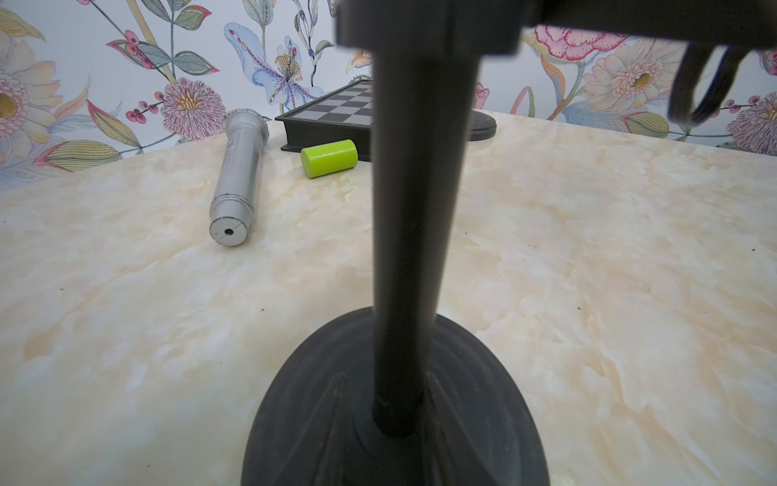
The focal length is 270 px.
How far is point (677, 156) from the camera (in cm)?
37.2
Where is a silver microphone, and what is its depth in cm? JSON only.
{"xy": [237, 168], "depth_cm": 25.2}
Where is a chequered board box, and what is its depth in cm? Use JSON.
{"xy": [336, 109], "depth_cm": 39.3}
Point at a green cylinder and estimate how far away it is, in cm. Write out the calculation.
Pixel: (329, 157)
Opposite edges: (301, 164), (357, 153)
Size in the image = sqrt((357 - 301)^2 + (164 - 153)^2) = 57 px
Real size: about 6.3 cm
Distance from the camera = focal length * real size / size in the image = 270 * 6.3 / 57 = 29.8 cm
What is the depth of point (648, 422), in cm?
12.3
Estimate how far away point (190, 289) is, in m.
0.180
